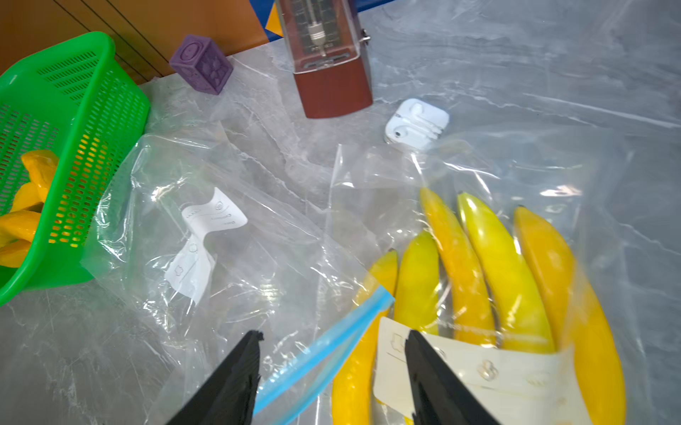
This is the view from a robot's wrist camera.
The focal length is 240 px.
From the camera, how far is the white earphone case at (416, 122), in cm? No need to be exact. Approximately 27 cm
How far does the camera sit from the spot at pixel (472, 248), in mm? Approximately 207 mm
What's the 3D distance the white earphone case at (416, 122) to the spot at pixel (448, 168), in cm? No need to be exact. Approximately 6 cm
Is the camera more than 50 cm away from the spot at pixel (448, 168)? No
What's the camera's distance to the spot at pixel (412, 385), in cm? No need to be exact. Approximately 9 cm
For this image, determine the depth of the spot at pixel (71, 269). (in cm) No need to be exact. Approximately 31 cm
